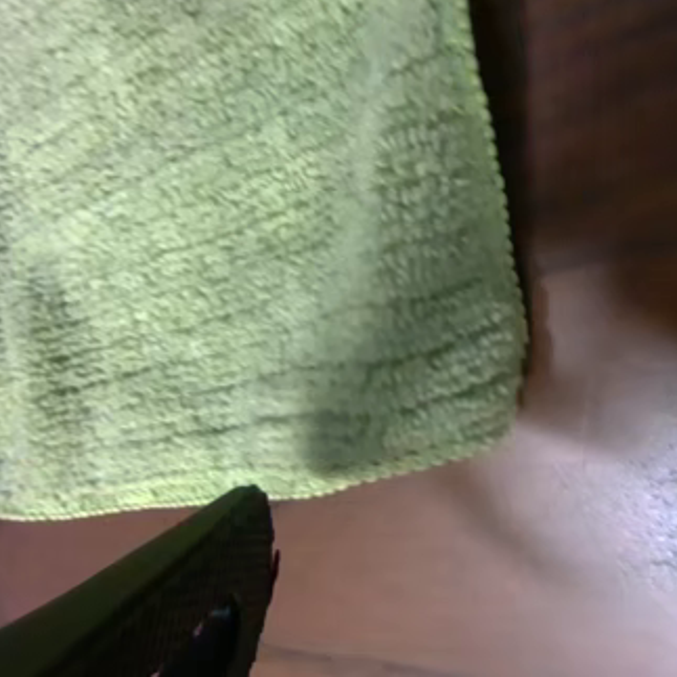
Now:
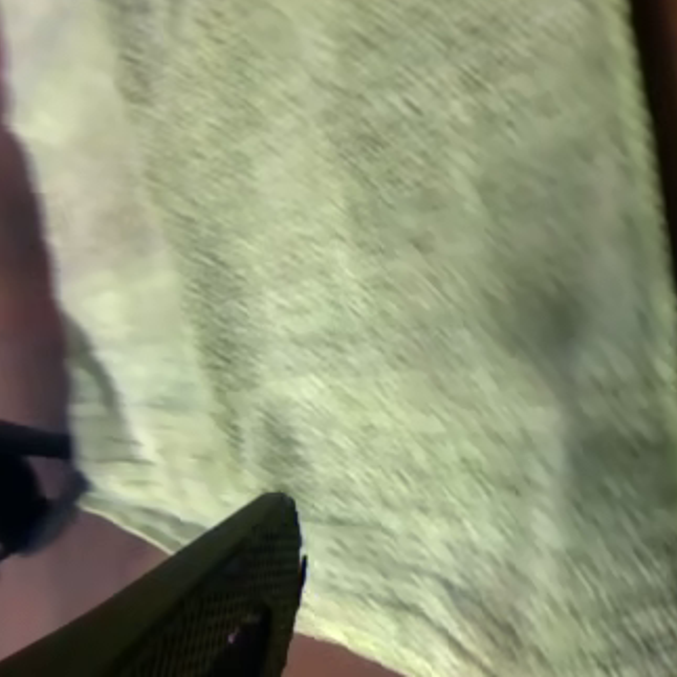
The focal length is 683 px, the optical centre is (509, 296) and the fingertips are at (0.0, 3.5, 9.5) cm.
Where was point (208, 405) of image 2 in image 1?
out of view
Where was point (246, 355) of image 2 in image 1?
out of view
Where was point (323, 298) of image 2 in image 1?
[80, 114]
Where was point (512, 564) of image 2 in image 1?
[329, 315]
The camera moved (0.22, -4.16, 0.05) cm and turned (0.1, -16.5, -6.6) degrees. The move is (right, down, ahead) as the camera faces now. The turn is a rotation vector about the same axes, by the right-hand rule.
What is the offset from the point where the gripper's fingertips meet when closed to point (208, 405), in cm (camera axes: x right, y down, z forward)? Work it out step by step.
Same point in image 1: out of view, so can't triangulate
Depth ≈ 19.1 cm
Right of the camera = (x - centre x) · depth / focal length = (208 - 509) · 19.1 / 683 = -8.4 cm
Down from the camera = (y - centre y) · depth / focal length = (405 - 296) · 19.1 / 683 = 3.0 cm
Offset = (right, down, depth) - fingertips = (-8.4, 3.0, 19.1) - (0.0, 3.5, 9.5) = (-8.4, -0.5, 9.6) cm
Would the fingertips close on that exact spot? no
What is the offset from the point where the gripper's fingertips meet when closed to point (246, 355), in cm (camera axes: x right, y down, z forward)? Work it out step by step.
Same point in image 1: out of view, so can't triangulate
Depth ≈ 17.0 cm
Right of the camera = (x - centre x) · depth / focal length = (246 - 509) · 17.0 / 683 = -6.5 cm
Down from the camera = (y - centre y) · depth / focal length = (355 - 296) · 17.0 / 683 = 1.5 cm
Offset = (right, down, depth) - fingertips = (-6.5, 1.5, 17.0) - (0.0, 3.5, 9.5) = (-6.5, -2.0, 7.5) cm
Would the fingertips close on that exact spot? no
